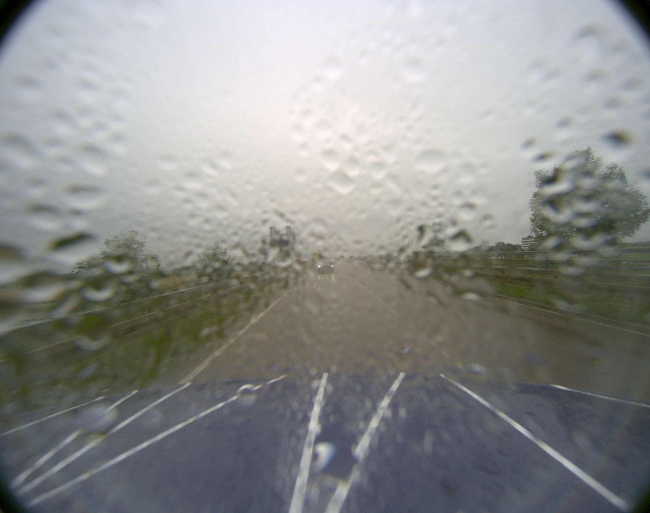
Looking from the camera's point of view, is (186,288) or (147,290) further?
(186,288)

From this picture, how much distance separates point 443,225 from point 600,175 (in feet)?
68.0

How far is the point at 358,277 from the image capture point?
1706 centimetres

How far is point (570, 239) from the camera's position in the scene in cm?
1245

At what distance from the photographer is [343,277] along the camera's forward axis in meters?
18.4

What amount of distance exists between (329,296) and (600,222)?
46.1 ft

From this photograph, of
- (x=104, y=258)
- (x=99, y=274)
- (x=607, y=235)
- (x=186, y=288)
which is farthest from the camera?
(x=186, y=288)

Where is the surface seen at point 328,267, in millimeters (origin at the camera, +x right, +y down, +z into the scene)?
(223, 918, 24400)

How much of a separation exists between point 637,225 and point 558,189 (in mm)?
3362

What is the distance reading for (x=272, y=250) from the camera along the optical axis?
26634mm

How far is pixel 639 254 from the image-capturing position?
4901 mm

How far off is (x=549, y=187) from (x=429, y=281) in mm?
7857

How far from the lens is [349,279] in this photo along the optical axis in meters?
16.3

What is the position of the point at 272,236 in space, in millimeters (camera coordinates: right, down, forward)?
(-6309, -2621, 26654)

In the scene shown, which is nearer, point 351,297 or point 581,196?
point 351,297

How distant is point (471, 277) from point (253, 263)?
2828 centimetres

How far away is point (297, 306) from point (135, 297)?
6.67 m

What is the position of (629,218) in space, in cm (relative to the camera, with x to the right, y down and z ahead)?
(1385, -187, 1042)

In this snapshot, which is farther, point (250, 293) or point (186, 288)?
point (186, 288)

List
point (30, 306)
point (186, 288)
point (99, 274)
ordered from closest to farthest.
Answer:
1. point (99, 274)
2. point (186, 288)
3. point (30, 306)

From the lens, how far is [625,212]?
10.9 m

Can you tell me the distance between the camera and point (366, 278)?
1636 centimetres

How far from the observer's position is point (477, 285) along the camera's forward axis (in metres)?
9.79
